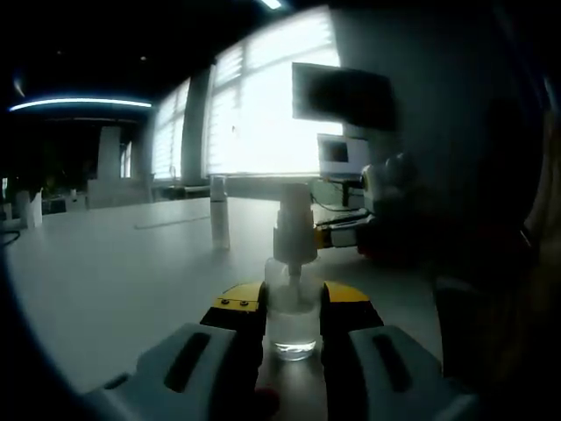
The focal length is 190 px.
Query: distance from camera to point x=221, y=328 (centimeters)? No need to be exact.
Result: 6
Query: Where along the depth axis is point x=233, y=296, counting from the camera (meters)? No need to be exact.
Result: 0.09
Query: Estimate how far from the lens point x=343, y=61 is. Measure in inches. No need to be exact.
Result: 42
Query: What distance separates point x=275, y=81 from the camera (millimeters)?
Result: 1511
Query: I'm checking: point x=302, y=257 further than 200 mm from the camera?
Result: Nope
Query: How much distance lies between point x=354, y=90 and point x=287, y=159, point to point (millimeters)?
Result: 810
